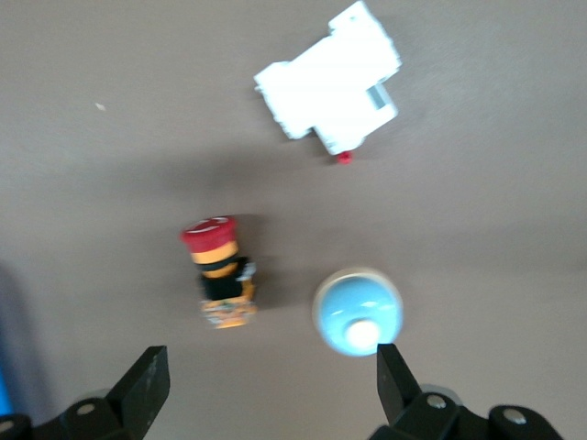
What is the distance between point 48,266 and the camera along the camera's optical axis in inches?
11.38

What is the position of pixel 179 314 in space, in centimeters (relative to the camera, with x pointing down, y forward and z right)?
(7.7, 29.2, -9.6)

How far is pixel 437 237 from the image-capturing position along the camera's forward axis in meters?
0.261

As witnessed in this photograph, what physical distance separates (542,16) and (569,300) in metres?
0.200

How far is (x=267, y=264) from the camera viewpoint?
0.907ft

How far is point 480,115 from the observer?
9.38 inches

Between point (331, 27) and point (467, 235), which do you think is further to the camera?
point (467, 235)

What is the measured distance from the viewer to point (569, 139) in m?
0.237

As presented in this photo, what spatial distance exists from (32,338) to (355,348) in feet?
0.916

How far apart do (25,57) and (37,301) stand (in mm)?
192

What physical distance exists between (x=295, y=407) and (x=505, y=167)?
254 millimetres

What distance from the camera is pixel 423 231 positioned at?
261 mm

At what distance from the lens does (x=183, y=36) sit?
240 mm

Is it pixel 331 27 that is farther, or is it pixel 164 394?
pixel 331 27

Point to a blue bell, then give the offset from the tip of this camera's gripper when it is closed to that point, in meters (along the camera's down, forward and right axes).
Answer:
(357, 310), offset (0.001, 0.079, 0.053)

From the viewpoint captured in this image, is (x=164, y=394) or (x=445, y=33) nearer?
(x=164, y=394)

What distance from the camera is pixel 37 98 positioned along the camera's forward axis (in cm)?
25.7

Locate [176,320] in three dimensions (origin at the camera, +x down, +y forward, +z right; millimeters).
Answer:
(82, 293, -99)
